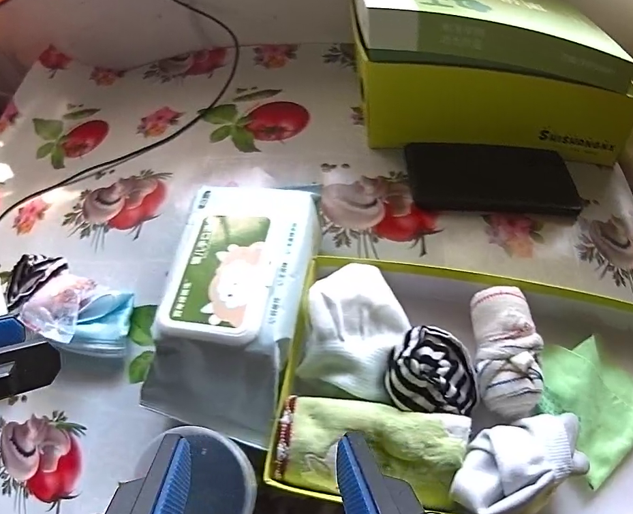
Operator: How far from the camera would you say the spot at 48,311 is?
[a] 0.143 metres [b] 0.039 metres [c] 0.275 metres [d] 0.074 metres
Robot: c
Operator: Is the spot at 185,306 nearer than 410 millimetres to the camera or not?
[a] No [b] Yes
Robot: b
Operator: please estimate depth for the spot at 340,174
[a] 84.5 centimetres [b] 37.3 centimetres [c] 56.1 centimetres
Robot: b
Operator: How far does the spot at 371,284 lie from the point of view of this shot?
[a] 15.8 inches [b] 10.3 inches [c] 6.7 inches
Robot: b
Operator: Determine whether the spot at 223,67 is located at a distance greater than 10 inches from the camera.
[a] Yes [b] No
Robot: a
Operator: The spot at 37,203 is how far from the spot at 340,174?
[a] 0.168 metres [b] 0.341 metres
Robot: b
